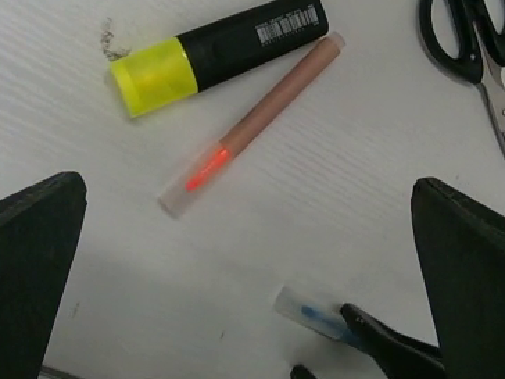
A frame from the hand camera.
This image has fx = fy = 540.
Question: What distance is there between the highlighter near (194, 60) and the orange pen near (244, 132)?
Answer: around 0.043 metres

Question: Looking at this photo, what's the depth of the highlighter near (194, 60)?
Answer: around 0.240 metres

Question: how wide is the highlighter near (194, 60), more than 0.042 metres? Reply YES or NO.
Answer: NO

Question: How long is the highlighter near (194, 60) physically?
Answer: around 0.103 metres

